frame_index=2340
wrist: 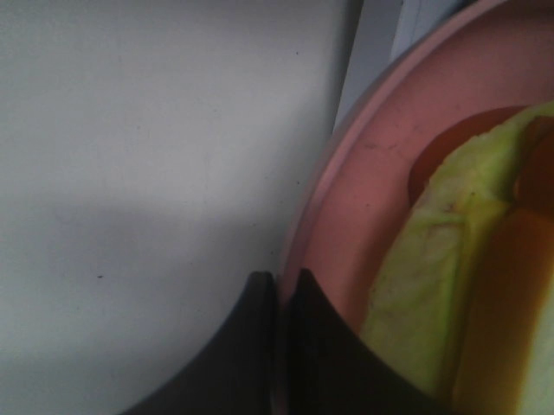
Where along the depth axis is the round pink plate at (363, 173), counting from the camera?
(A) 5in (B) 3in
A
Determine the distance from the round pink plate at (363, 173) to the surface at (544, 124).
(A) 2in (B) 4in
A
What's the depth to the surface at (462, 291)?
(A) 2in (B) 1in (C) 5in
C
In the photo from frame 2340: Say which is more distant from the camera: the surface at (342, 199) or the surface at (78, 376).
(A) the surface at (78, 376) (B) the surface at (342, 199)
A
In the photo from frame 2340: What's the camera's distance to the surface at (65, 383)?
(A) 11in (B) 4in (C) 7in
C
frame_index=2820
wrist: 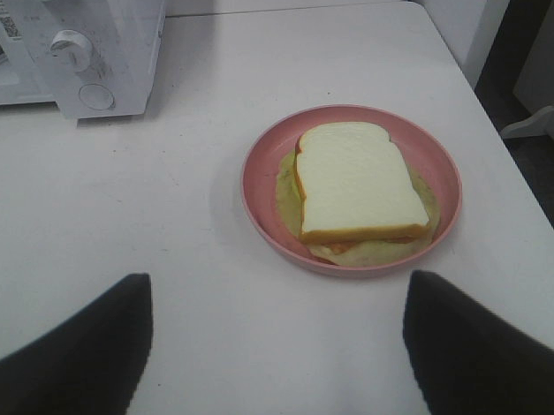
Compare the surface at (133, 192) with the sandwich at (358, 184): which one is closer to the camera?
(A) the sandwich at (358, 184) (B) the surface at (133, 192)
A
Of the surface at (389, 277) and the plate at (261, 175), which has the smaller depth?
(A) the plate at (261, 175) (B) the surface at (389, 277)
B
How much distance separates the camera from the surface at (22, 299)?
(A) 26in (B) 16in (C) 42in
B
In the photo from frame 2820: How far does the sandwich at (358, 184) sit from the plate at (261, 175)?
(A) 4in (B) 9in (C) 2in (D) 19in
A
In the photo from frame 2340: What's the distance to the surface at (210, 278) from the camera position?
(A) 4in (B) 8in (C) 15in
B
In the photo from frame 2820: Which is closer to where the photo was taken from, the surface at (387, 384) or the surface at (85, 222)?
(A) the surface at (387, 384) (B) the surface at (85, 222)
A
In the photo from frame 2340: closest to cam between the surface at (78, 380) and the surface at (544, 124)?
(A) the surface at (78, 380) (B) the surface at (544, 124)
B
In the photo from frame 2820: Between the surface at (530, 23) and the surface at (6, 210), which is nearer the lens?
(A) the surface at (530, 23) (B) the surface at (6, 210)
B
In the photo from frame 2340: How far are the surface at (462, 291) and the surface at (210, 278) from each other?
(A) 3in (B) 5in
B
